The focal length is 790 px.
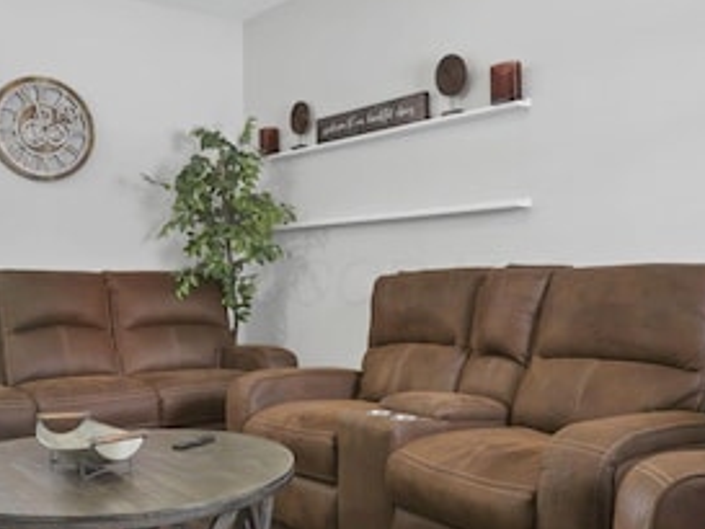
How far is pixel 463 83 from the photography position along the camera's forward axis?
3815 millimetres

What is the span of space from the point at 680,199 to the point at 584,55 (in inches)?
30.3

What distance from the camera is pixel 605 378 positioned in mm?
2480

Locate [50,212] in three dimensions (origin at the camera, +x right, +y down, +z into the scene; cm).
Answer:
(-178, -30, 488)

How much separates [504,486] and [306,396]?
1.45m

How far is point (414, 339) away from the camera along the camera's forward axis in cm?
336

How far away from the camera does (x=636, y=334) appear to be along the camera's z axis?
2.45 metres

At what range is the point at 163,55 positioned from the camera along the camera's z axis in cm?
531

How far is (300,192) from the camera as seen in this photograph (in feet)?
16.3

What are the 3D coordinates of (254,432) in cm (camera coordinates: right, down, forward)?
(-38, 67, 318)

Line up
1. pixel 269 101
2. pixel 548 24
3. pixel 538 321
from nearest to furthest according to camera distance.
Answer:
pixel 538 321, pixel 548 24, pixel 269 101

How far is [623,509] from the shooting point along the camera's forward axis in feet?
5.28

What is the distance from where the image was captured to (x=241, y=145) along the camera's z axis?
5.37 meters

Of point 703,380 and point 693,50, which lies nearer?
point 703,380

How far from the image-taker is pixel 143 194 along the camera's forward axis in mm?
5221

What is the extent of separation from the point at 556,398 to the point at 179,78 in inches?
146

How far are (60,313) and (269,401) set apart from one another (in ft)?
5.13

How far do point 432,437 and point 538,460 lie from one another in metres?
0.46

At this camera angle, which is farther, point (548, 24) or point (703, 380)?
point (548, 24)

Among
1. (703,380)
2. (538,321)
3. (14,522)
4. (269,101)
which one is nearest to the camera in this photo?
(14,522)

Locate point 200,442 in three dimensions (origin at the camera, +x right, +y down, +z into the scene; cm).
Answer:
(-46, 55, 247)

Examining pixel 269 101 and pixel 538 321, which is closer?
pixel 538 321

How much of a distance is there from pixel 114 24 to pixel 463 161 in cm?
258
